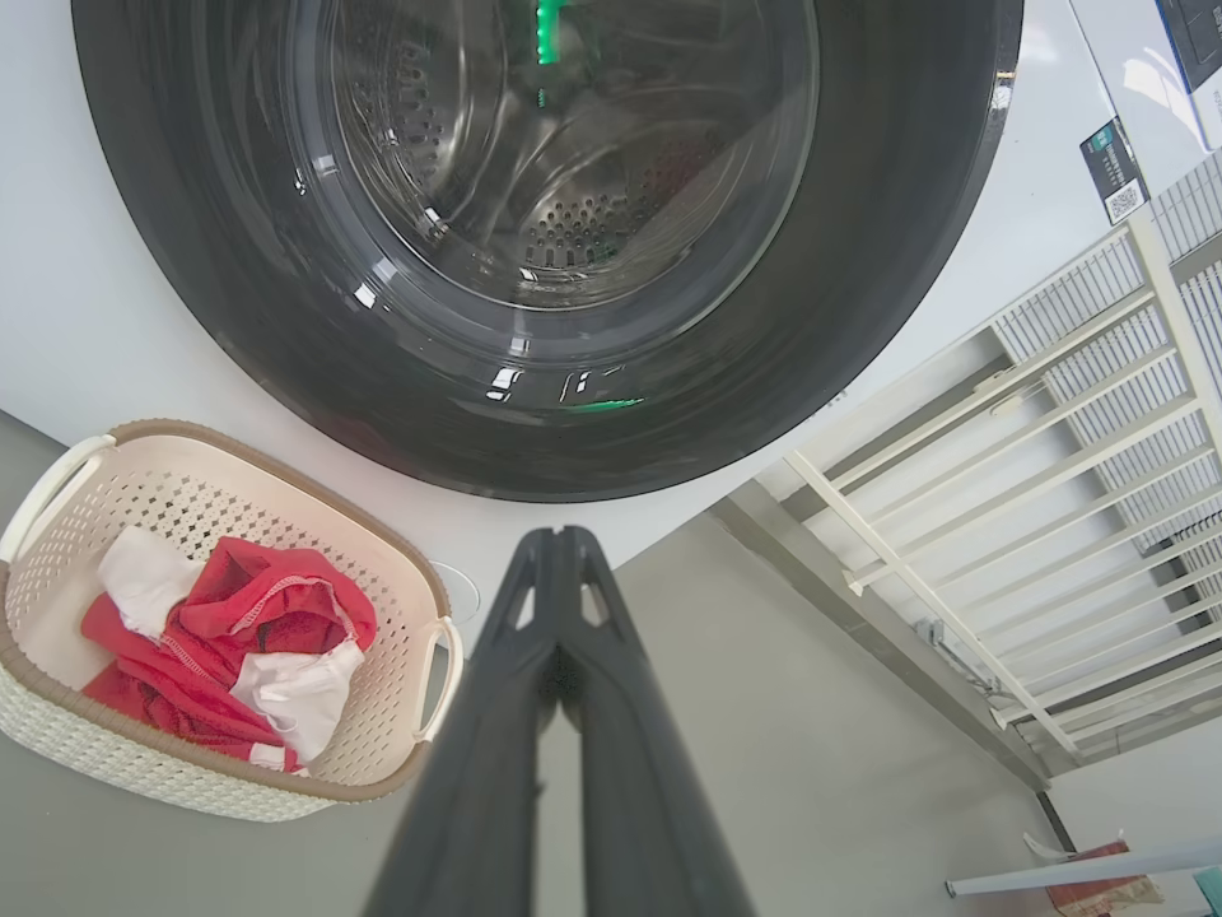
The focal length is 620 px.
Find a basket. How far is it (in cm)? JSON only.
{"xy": [163, 475], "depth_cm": 48.9}
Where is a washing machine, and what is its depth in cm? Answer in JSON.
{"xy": [519, 250], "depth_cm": 45.1}
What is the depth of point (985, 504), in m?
1.87
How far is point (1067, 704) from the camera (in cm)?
253.8
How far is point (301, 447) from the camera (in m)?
0.51
